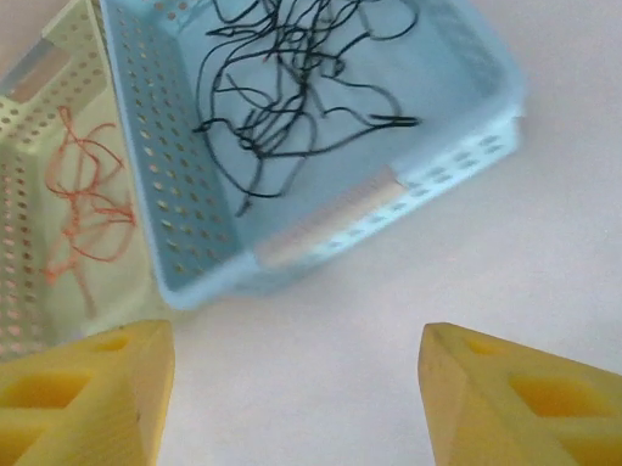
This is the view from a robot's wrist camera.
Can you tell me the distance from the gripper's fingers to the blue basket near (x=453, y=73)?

Roughly 24.0cm

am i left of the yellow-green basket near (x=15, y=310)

Nope

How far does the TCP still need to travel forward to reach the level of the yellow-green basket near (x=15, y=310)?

Roughly 24.1cm

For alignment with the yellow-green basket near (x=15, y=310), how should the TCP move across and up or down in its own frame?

Left by 24.1cm, then down by 21.7cm

